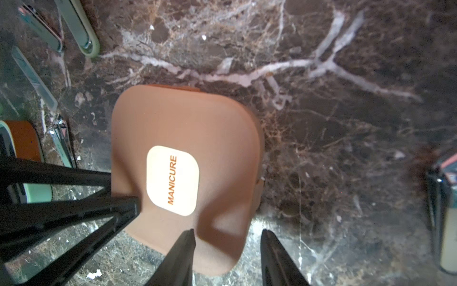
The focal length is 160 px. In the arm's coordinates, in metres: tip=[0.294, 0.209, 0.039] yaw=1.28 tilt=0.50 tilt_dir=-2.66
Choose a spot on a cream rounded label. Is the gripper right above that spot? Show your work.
Cream rounded label: pixel (172, 166)
Going straight down, the gripper lands at: (227, 238)
Error right in the picture ≈ -0.036 m
Error up in the picture ≈ 0.038 m
Picture right, in the arm's axes = (cos(yaw), sin(yaw)) = (cos(1.28), sin(1.28)) = (0.287, 0.958)
Picture up, in the arm's axes = (-sin(yaw), cos(yaw)) = (-0.958, 0.287)
Move = error right × picture right + error up × picture up = -0.036 × (0.287, 0.958) + 0.038 × (-0.958, 0.287) = (-0.047, -0.024) m
Target = tip + move = (0.294, 0.209) + (-0.047, -0.024) = (0.247, 0.185) m
Distance to move = √((-0.047)² + (-0.024)²) = 0.053 m
Lined up (within 0.02 m)? 0.053 ≥ 0.02, so no
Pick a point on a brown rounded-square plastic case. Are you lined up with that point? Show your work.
Brown rounded-square plastic case: pixel (202, 124)
Going straight down, the gripper lands at: (227, 238)
Error right in the picture ≈ -0.015 m
Error up in the picture ≈ 0.062 m
Picture right, in the arm's axes = (cos(yaw), sin(yaw)) = (cos(1.28), sin(1.28)) = (0.287, 0.958)
Picture up, in the arm's axes = (-sin(yaw), cos(yaw)) = (-0.958, 0.287)
Move = error right × picture right + error up × picture up = -0.015 × (0.287, 0.958) + 0.062 × (-0.958, 0.287) = (-0.064, 0.003) m
Target = tip + move = (0.294, 0.209) + (-0.064, 0.003) = (0.230, 0.212) m
Distance to move = √((-0.064)² + 0.003²) = 0.064 m
Lined up (within 0.02 m)? 0.064 ≥ 0.02, so no
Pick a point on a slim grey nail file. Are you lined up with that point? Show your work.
Slim grey nail file: pixel (50, 103)
Going straight down, the gripper lands at: (227, 238)
Error right in the picture ≈ -0.220 m
Error up in the picture ≈ 0.083 m
Picture right, in the arm's axes = (cos(yaw), sin(yaw)) = (cos(1.28), sin(1.28)) = (0.287, 0.958)
Picture up, in the arm's axes = (-sin(yaw), cos(yaw)) = (-0.958, 0.287)
Move = error right × picture right + error up × picture up = -0.220 × (0.287, 0.958) + 0.083 × (-0.958, 0.287) = (-0.143, -0.187) m
Target = tip + move = (0.294, 0.209) + (-0.143, -0.187) = (0.151, 0.022) m
Distance to move = √((-0.143)² + (-0.187)²) = 0.235 m
Lined up (within 0.02 m)? 0.235 ≥ 0.02, so no
